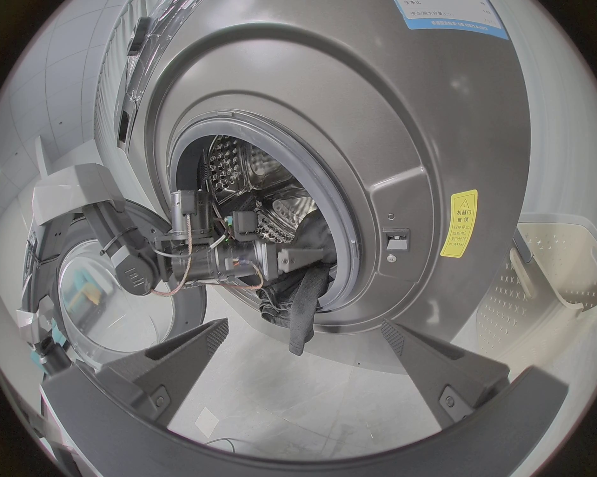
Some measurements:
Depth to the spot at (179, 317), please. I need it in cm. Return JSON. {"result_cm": 32.5}
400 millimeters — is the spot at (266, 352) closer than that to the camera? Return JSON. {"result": false}
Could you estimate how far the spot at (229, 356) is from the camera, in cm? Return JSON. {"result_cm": 54.7}
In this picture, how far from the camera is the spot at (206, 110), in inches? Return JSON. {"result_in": 4.8}
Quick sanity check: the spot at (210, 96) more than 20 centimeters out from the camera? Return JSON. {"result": false}
